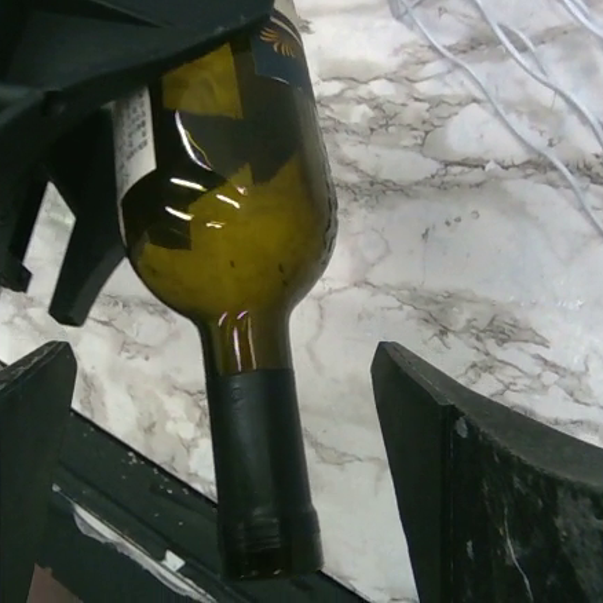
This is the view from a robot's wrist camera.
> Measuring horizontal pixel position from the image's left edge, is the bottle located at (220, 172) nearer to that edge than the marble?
yes
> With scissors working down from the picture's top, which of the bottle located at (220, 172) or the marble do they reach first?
the bottle
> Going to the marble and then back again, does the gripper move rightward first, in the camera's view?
yes
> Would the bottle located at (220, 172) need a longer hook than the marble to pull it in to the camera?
no
